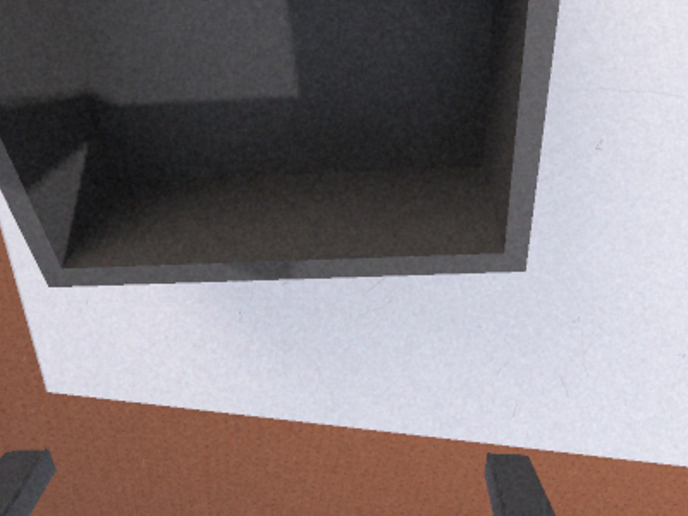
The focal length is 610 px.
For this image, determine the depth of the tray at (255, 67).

0.159 m

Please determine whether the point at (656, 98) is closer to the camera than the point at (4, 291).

yep

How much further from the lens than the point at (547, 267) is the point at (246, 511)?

1.525 m

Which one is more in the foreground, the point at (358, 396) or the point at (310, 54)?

the point at (310, 54)

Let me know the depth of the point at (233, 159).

0.173 m

